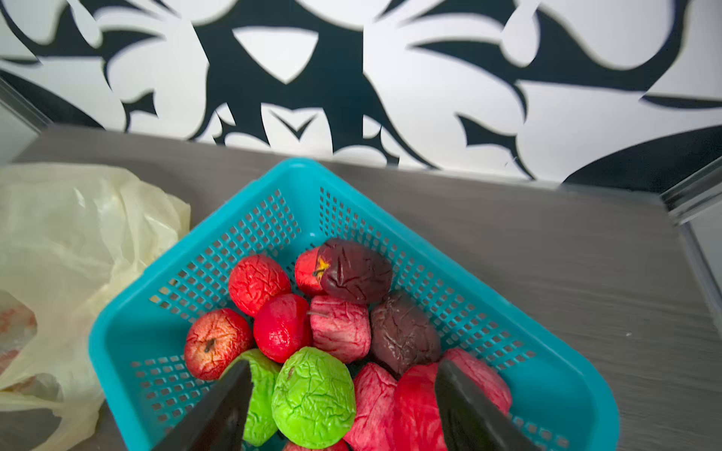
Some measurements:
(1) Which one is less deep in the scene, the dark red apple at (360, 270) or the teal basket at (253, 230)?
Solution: the dark red apple
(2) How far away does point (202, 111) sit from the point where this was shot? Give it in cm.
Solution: 45.3 cm
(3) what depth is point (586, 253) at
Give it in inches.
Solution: 13.1 in
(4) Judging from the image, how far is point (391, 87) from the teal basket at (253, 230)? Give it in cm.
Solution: 25.6 cm
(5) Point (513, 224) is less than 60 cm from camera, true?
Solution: yes
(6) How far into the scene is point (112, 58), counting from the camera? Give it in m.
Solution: 0.408 m
